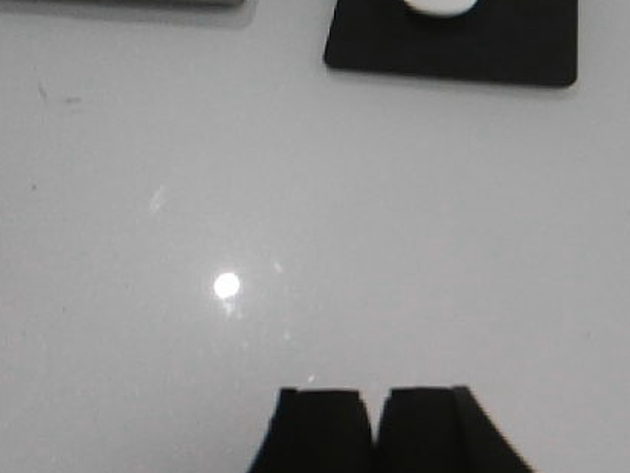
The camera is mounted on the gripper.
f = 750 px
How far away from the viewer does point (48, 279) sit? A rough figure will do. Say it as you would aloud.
Four hundred nineteen millimetres.
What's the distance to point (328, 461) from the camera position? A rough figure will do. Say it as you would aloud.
Ninety-six millimetres.
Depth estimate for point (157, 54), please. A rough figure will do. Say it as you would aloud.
Five hundred sixteen millimetres.
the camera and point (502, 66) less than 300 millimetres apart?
No.
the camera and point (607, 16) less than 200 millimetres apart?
No.
